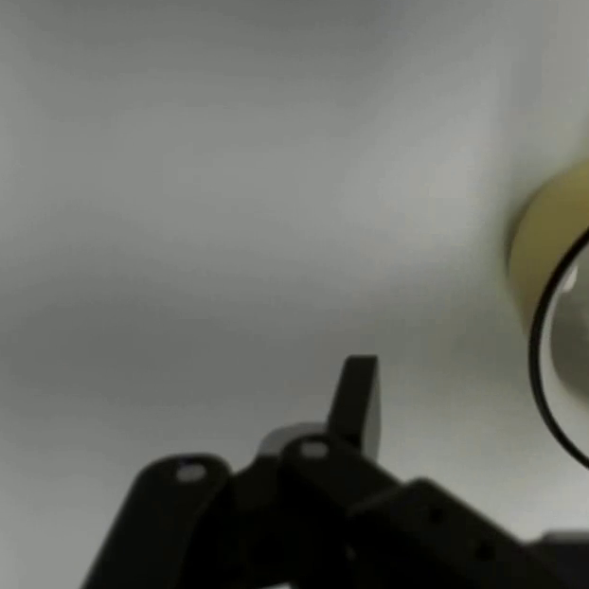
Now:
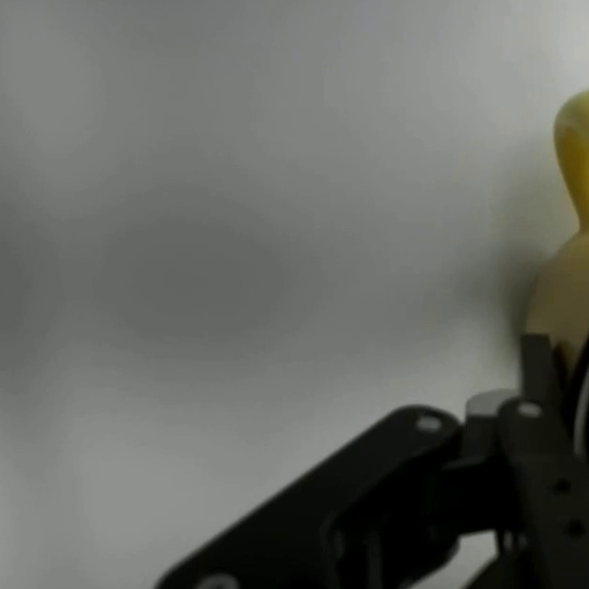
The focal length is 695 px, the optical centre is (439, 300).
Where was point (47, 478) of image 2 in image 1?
[71, 204]
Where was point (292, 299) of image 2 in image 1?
[331, 110]
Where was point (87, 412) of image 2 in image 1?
[123, 156]
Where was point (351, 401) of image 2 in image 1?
[355, 215]
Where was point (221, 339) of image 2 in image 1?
[259, 127]
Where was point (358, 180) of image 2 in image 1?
[419, 22]
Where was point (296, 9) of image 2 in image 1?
out of view
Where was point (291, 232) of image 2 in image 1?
[347, 50]
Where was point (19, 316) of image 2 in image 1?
[84, 50]
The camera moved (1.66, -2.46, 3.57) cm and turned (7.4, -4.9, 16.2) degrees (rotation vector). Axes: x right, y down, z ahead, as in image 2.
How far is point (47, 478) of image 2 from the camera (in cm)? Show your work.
Match in image 1: (71, 204)
Lens distortion: small
Without the rotation = (71, 204) rotated by (-7.4, 4.9, -16.2) degrees = (144, 389)
Parallax in x = 144 − 47 = 97 px
Pixels from centre = 144 − 439 = -295 px
Depth = (focal length × move right − pixels from centre × move ahead) / parallax = (695 × 1.66 − (-295) × 3.57) / 97 = (1153.7 − (-1053.15)) / 97 = 2206.85 / 97 = 22.8 cm
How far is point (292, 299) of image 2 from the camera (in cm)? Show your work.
Match in image 1: (331, 110)
Lens distortion: small
Without the rotation = (331, 110) rotated by (-7.4, 4.9, -16.2) degrees = (358, 232)
Parallax in y = 232 − 299 = -67 px
Pixels from centre = 232 − 300 = -68 px
Depth = (focal length × move down − pixels from centre × move ahead) / parallax = (695 × (-2.46) − (-68) × 3.57) / (-67) = (-1709.7 − (-242.76)) / (-67) = -1466.94 / (-67) = 21.9 cm
